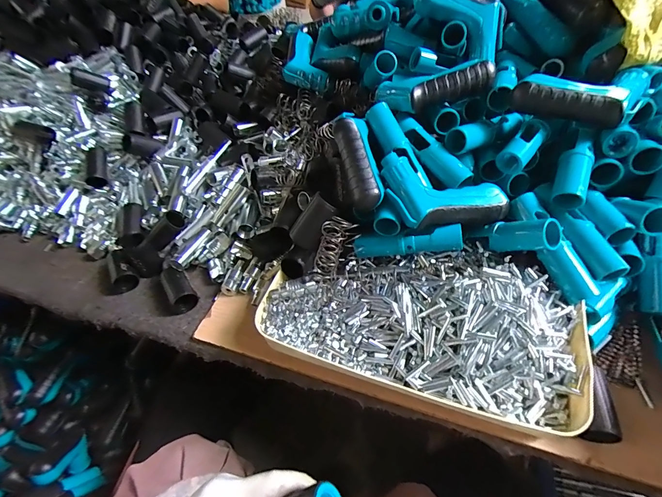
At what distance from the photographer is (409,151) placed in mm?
391

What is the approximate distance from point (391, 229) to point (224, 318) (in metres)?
0.24

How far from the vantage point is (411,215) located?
0.35 m

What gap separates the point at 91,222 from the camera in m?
0.55

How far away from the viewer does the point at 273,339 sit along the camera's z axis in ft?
1.16

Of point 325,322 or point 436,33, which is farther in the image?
point 436,33

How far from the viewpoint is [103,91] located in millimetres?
638

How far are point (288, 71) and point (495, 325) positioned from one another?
0.47 meters

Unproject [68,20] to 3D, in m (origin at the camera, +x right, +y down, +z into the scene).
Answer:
(-0.497, -0.431, 0.627)

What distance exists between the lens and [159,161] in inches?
23.45

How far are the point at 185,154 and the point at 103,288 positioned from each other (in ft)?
0.95

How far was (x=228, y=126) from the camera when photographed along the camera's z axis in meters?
0.61

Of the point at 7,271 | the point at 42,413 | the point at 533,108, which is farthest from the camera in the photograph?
the point at 42,413

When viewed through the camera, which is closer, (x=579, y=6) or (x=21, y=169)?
(x=579, y=6)

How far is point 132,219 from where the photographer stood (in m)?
0.51

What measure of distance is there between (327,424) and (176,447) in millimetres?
441

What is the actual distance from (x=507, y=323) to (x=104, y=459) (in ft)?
2.48

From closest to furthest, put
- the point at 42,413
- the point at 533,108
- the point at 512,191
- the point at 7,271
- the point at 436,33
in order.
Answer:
the point at 533,108, the point at 512,191, the point at 436,33, the point at 7,271, the point at 42,413

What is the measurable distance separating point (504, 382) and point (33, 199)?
77.7 centimetres

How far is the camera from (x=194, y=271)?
494mm

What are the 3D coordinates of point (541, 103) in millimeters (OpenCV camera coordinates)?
(223, -154, 352)

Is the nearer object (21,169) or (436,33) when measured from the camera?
(436,33)

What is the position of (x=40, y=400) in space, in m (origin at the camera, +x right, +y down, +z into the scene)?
(-0.529, 0.277, 0.604)
